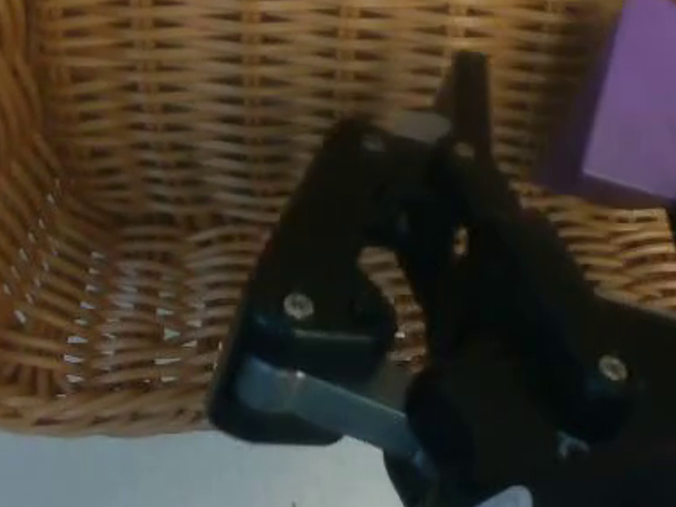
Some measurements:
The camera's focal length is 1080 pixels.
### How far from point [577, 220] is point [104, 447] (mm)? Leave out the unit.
176

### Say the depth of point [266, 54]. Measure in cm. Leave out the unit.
27.3

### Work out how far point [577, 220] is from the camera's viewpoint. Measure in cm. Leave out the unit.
29.7

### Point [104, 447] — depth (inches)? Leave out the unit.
14.5

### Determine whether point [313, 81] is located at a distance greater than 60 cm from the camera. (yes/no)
no

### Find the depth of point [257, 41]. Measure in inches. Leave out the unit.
10.7

